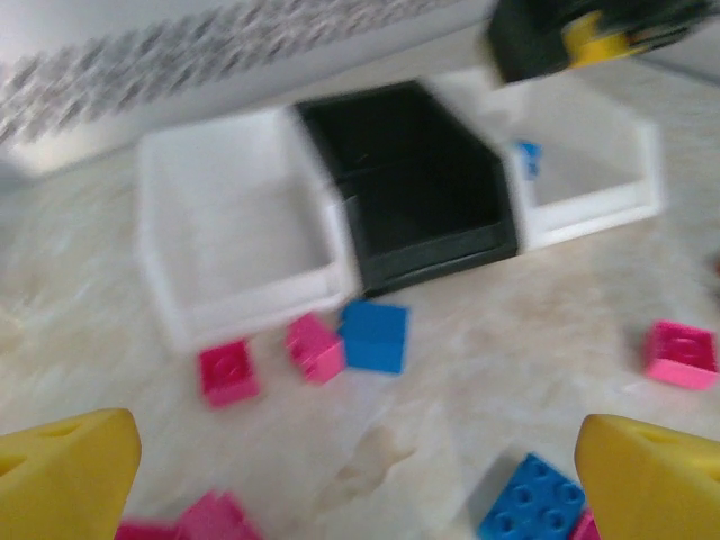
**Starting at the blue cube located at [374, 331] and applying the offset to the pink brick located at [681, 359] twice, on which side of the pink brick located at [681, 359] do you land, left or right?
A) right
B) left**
A)

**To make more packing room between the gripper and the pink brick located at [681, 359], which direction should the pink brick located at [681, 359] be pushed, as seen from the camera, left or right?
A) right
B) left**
A)

